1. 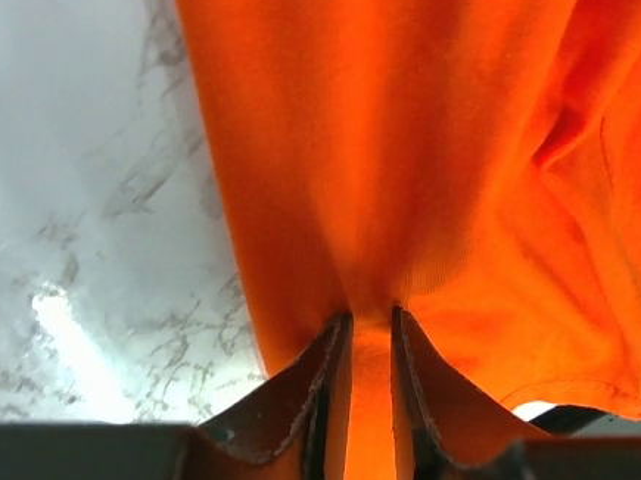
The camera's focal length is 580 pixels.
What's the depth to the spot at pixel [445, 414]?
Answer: 3.2 inches
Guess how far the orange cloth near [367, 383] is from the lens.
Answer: 6.1 inches
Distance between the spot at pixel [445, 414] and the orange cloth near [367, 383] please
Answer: 2.9 inches
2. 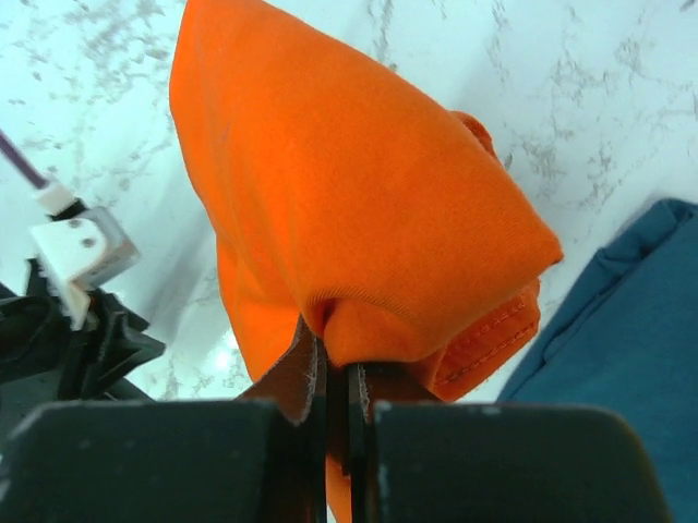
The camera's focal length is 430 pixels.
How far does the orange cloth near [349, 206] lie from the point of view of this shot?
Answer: 4.1 inches
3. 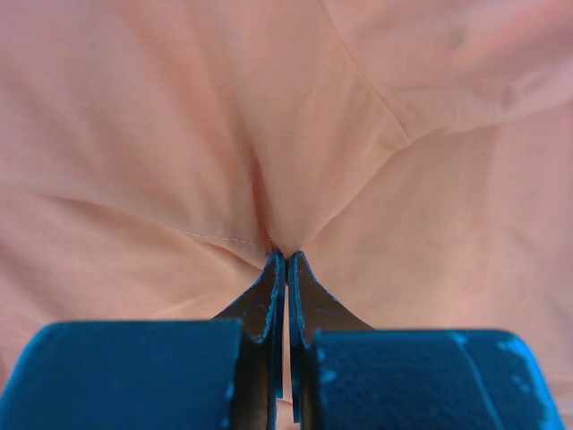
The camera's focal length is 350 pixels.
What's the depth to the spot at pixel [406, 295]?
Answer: 6.9 inches
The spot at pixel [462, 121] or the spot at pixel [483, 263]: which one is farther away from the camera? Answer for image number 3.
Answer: The spot at pixel [483, 263]
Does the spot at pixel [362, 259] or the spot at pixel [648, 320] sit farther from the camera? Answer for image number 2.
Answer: The spot at pixel [648, 320]
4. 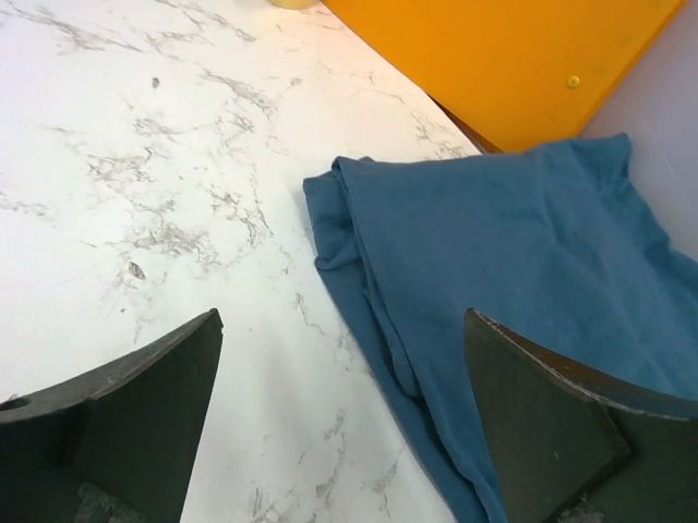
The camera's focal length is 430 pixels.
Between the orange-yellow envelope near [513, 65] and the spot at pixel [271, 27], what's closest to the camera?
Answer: The orange-yellow envelope near [513, 65]
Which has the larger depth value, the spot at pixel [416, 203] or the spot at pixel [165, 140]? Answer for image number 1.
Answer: The spot at pixel [416, 203]
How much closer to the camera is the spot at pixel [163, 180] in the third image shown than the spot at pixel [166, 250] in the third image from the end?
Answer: 11.0 inches
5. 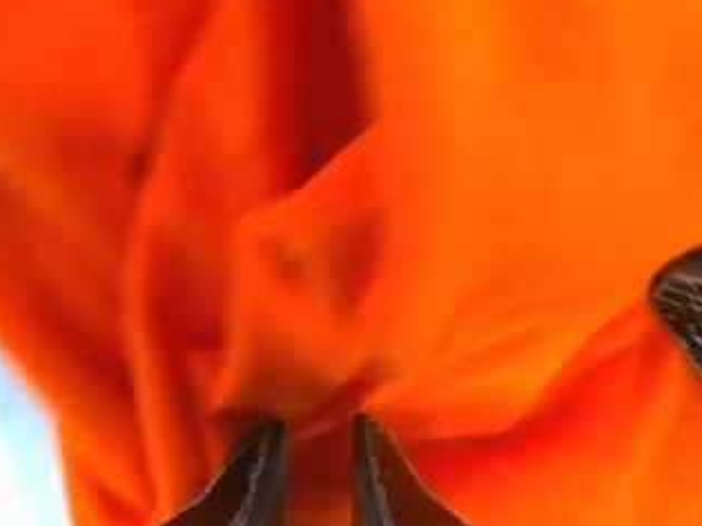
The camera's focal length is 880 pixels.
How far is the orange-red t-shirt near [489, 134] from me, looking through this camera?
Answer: 5.3 inches
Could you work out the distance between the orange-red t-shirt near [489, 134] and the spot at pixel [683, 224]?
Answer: 1.9 inches
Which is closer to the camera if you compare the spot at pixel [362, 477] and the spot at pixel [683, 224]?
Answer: The spot at pixel [362, 477]
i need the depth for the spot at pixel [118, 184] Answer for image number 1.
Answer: 4.0 inches
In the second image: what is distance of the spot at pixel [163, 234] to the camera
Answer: 16.6 inches
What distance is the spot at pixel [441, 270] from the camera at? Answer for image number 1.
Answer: 5.4 inches
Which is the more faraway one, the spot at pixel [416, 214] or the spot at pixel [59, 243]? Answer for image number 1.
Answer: The spot at pixel [416, 214]
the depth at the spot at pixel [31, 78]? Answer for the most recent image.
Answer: 4.7 inches
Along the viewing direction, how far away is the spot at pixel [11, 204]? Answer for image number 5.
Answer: 4.9 inches
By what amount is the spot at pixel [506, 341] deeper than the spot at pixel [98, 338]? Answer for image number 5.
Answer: 0.8 inches
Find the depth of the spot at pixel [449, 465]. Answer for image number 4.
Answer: 7.8 inches
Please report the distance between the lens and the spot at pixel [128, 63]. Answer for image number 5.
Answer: 4.9 inches
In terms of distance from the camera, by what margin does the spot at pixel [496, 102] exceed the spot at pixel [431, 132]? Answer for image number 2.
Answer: 9.8 inches
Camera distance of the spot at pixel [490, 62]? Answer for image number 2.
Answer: 14.0 inches
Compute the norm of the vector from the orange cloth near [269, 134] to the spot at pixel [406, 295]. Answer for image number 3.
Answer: 4.1 inches
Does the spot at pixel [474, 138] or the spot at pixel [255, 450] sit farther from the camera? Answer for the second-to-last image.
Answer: The spot at pixel [474, 138]
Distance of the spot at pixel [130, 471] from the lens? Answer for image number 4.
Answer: 3.4 inches
